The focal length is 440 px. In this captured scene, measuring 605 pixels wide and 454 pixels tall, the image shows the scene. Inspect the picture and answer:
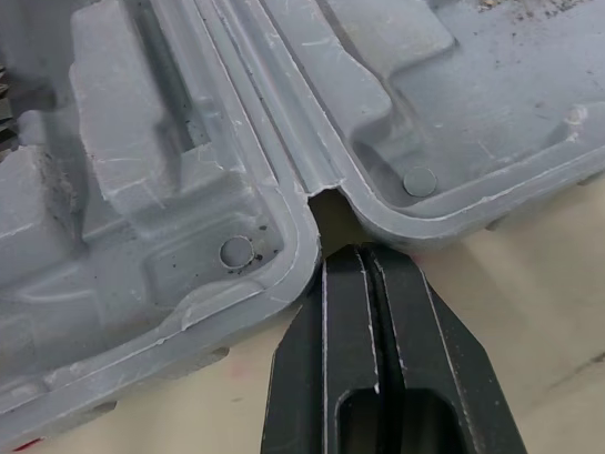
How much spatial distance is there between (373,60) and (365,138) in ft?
0.098

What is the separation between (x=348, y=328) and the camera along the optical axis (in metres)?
0.065

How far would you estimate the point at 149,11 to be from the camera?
0.140 m

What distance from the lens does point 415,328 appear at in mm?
64

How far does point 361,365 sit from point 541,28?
0.382 ft

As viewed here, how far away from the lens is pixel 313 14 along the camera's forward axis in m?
0.117

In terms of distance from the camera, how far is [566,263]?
105mm

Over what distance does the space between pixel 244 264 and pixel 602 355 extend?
3.41 inches

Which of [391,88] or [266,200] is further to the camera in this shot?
[391,88]

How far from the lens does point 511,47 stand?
12.1 centimetres

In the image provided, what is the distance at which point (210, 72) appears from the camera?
0.364ft

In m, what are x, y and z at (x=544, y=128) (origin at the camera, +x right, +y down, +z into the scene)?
(0.063, -0.026, 0.110)

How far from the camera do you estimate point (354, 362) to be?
2.37 inches

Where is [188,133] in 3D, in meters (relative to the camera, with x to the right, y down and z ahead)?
(-0.031, -0.025, 0.117)

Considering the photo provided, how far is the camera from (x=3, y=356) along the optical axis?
0.340 feet

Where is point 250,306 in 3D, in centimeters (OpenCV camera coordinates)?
(-1.0, 1.4, 7.9)

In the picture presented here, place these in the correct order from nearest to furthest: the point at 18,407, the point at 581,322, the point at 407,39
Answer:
the point at 18,407
the point at 581,322
the point at 407,39

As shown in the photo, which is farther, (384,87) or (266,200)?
(384,87)

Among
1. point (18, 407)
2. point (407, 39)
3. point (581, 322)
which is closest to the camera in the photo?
point (18, 407)

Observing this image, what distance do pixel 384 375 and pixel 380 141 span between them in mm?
63

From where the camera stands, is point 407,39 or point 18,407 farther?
point 407,39

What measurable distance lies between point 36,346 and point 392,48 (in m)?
0.119

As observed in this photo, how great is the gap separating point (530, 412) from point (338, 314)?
0.195ft
